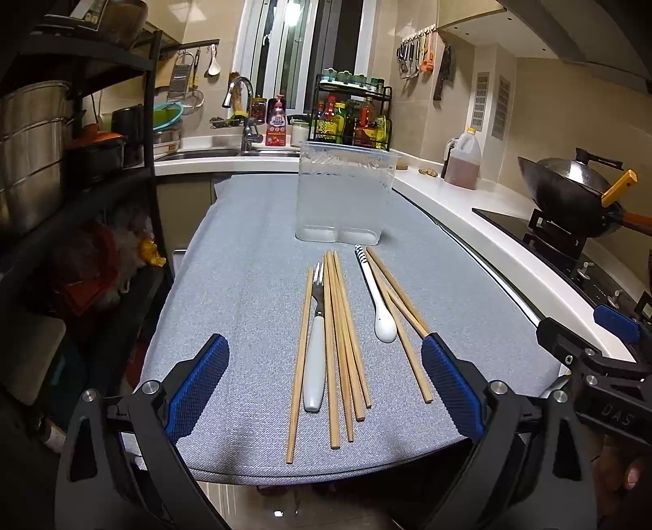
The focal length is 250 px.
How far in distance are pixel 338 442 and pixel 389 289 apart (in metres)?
0.20

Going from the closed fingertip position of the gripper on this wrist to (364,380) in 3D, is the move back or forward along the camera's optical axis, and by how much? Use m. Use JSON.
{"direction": "forward", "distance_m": 0.061}

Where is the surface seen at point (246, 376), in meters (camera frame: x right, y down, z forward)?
(-0.066, 0.091, 0.183)

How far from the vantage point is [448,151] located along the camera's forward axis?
862mm

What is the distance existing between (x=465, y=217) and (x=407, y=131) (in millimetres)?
772

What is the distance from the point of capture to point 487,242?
385mm

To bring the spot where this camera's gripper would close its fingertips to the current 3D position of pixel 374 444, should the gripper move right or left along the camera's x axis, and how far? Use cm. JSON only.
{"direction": "right", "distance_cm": 3.5}

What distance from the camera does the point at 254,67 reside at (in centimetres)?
106.6

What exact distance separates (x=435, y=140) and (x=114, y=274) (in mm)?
1290

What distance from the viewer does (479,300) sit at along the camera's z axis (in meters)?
0.31

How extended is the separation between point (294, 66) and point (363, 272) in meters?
1.40

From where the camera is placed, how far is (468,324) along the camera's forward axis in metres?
0.27

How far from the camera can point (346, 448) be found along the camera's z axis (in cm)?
14.1

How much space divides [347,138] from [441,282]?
3.585 feet

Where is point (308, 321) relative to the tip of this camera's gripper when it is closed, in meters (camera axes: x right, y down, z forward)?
(-0.018, 0.022, 0.117)

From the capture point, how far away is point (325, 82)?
3.246 ft

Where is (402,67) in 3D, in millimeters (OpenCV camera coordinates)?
(391, -1016, 949)

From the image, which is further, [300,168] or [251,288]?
[300,168]

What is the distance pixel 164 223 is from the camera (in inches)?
31.06

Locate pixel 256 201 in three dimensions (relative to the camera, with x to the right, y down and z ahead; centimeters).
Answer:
(-15.9, -14.4, 54.1)

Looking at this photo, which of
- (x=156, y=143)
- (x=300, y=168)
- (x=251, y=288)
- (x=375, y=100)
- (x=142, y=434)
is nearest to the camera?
(x=142, y=434)

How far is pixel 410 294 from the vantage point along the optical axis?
0.31 meters

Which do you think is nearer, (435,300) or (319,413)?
(319,413)

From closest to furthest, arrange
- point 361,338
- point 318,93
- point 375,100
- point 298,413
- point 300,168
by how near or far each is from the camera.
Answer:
point 298,413 → point 361,338 → point 300,168 → point 318,93 → point 375,100

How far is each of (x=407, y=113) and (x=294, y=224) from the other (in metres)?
0.95

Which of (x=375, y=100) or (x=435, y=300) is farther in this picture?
(x=375, y=100)

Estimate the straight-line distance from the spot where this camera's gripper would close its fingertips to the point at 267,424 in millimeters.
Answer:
92
